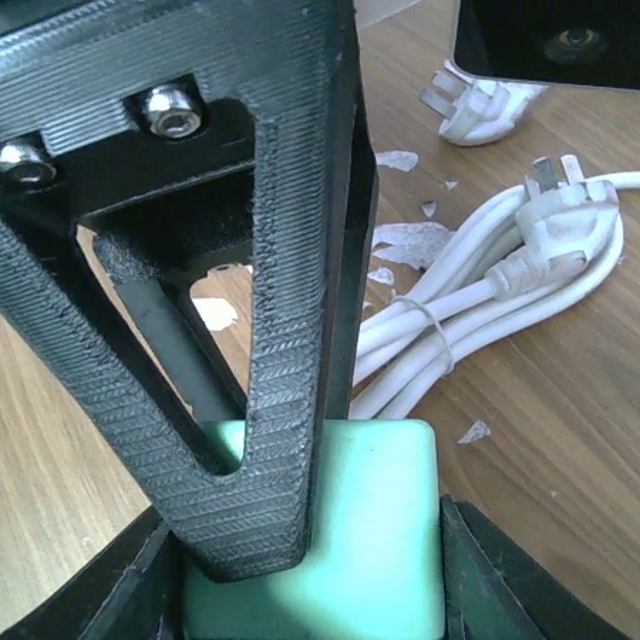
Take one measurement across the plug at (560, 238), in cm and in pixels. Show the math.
Real size ≈ 3.1 cm
Opposite edges: (514, 219), (597, 253)
Size in pixels = √((597 - 514)² + (253 - 219)²) = 90 px
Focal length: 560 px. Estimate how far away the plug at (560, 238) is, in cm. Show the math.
Distance = focal length · real size / size in pixels = 560 · 3.1 / 90 = 19.3 cm
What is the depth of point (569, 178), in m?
0.21
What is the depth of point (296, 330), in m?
0.07
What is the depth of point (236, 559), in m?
0.08
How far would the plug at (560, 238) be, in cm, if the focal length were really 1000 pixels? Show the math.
Distance = focal length · real size / size in pixels = 1000 · 3.1 / 90 = 34.4 cm
